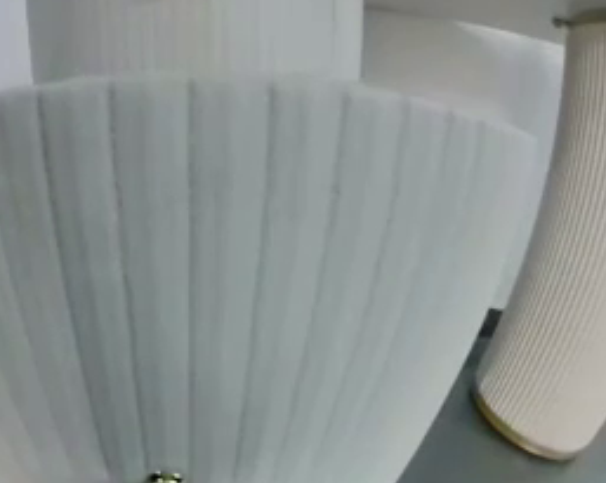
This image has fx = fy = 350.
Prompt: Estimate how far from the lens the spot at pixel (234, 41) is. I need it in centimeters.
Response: 27

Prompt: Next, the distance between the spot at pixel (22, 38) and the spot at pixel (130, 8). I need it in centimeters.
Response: 75

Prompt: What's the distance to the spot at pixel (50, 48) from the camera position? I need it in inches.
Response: 11

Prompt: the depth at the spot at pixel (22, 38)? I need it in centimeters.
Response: 67

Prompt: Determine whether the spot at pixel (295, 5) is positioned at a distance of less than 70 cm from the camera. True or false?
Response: true

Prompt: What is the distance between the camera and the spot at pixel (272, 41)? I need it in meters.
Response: 0.29

